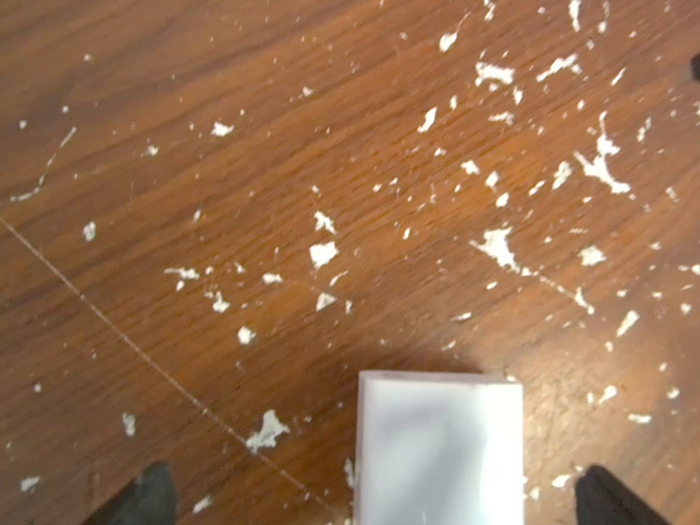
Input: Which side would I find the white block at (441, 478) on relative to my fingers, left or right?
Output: Right
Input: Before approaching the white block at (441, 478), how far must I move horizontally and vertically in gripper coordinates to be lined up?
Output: Right 2.0 centimetres, then down 2.1 centimetres
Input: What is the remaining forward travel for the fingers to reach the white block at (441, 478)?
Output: Approx. 1.4 centimetres
